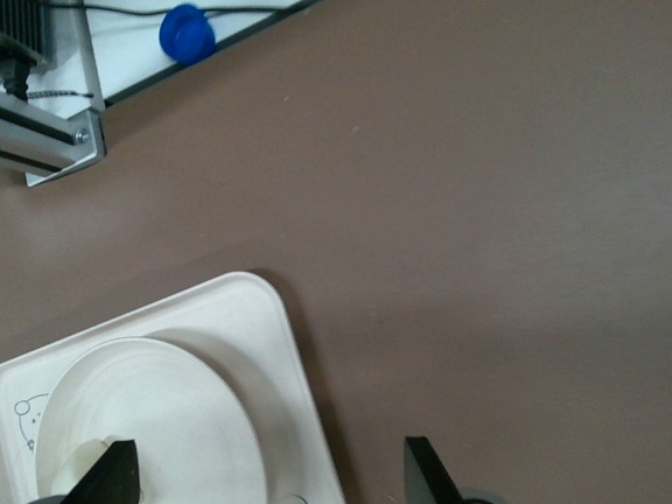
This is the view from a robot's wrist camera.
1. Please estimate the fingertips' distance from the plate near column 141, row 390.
8.4 inches
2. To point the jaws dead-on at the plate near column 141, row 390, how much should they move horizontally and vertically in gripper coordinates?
left: 4.3 inches / down: 1.7 inches
